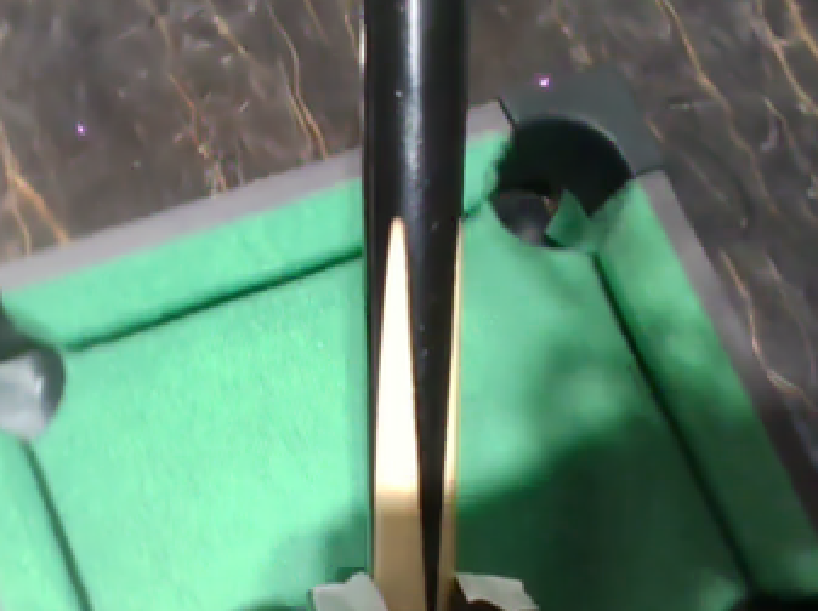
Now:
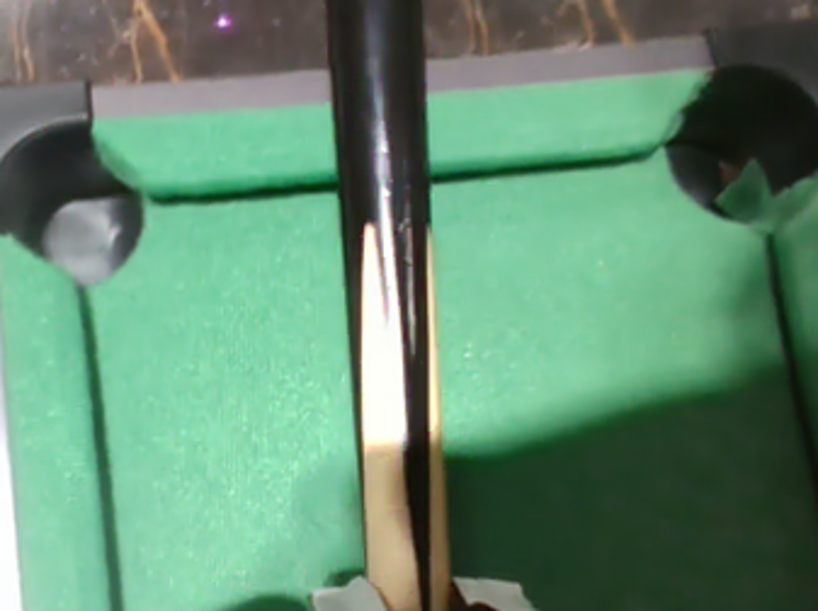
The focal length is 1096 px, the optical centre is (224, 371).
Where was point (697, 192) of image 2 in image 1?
[527, 230]
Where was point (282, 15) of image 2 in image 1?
[141, 157]
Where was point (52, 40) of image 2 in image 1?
out of view
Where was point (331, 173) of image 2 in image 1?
[214, 290]
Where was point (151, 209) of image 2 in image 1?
[69, 357]
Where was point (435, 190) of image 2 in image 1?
[309, 281]
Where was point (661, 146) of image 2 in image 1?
[485, 200]
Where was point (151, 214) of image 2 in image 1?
[70, 362]
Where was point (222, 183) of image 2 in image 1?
[125, 321]
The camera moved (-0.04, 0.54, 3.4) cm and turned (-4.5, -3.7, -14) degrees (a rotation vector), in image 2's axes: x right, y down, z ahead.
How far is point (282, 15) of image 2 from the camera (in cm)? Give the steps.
In image 1: (141, 157)
Lens distortion: small
With the camera's turn undone = (141, 157) rotated by (4.5, 3.7, 14) degrees = (276, 62)
Disparity in y = 62 - 15 = 47 px
Pixels from centre = 62 - 371 = -309 px
Depth = (focal length * move down - pixels from centre * move ahead) / disparity = (1096 * 0.54 - (-309) * 3.4) / 47 = (591.84 - (-1050.6)) / 47 = 1642.44 / 47 = 34.9 cm
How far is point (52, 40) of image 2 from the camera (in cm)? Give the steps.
In image 1: out of view, so can't triangulate
Depth: about 35.4 cm
